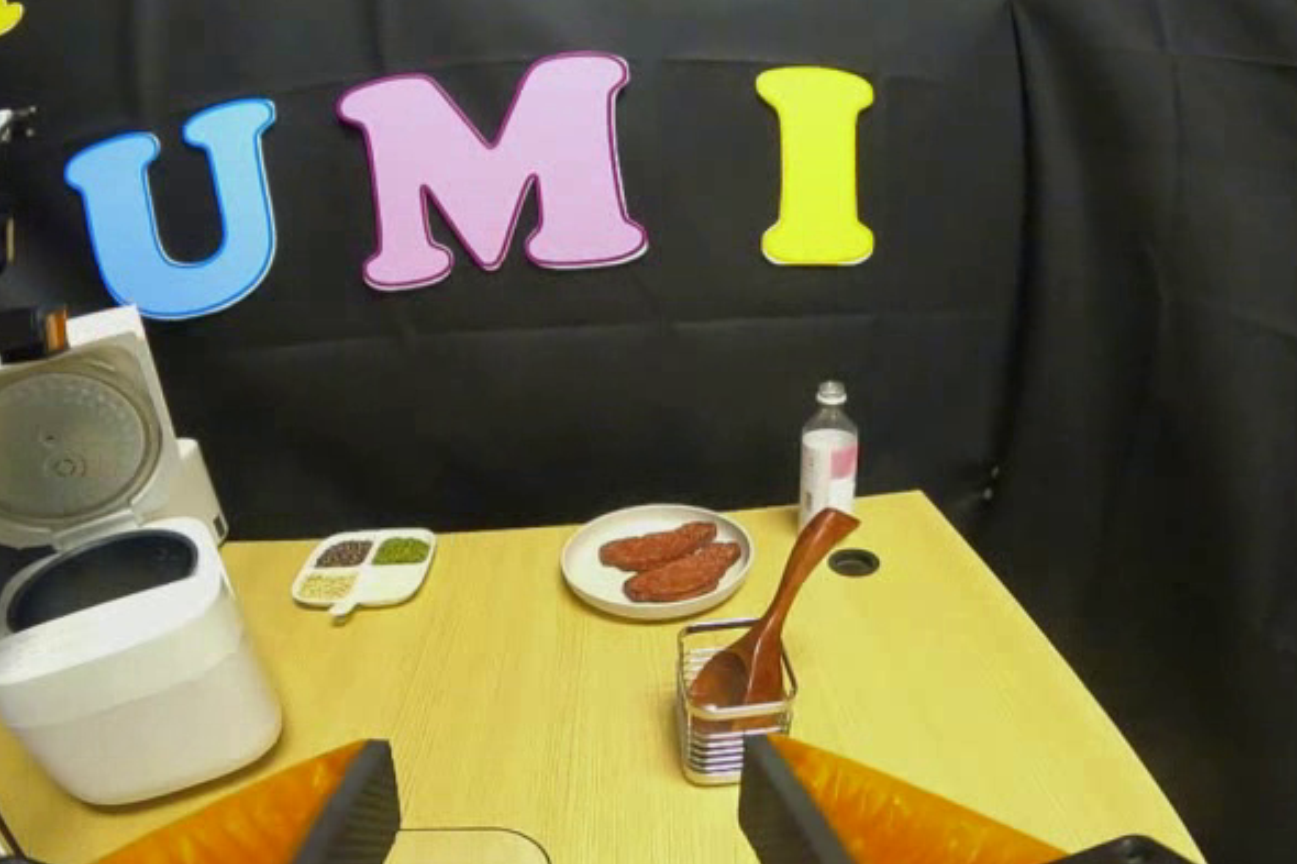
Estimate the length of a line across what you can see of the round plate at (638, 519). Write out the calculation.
Real span ≈ 19.8 cm
Edges: (561, 561), (752, 561)
Span in the image = 752 - 561 = 191 px
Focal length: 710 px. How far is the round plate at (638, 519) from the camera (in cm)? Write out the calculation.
Depth = focal length × real span / span in the image = 710 × 19.8 / 191 = 73.6 cm
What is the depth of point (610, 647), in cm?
60.5
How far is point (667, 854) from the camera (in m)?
0.378
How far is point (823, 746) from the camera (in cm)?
45.1
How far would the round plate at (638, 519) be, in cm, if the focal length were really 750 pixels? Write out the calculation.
Depth = focal length × real span / span in the image = 750 × 19.8 / 191 = 77.7 cm
